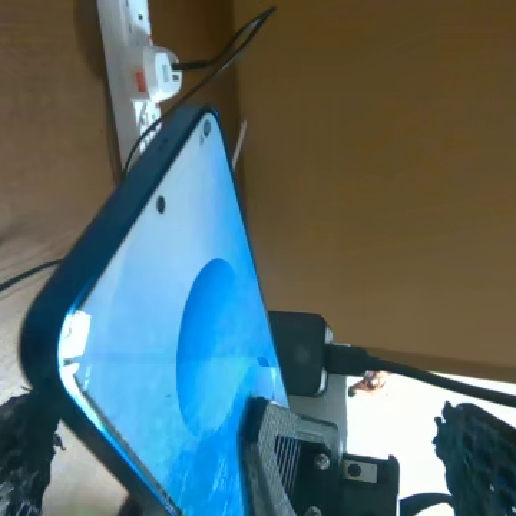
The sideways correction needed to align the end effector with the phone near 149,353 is 1.9 cm to the left.
